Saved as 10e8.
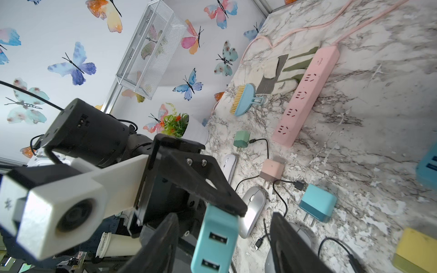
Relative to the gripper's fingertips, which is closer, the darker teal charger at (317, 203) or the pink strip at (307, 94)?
the darker teal charger
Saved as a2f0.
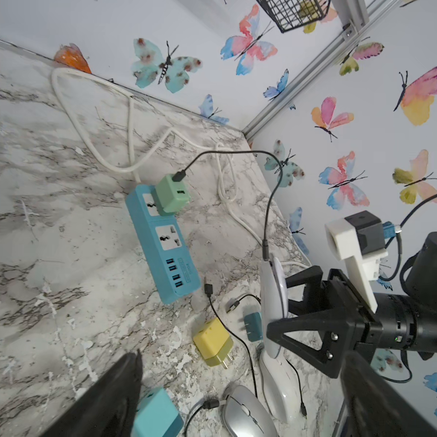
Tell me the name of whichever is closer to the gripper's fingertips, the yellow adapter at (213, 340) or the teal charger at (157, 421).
the teal charger
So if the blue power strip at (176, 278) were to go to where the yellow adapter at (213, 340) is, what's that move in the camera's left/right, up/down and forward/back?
right by 0.048 metres, down by 0.079 metres, forward by 0.003 metres
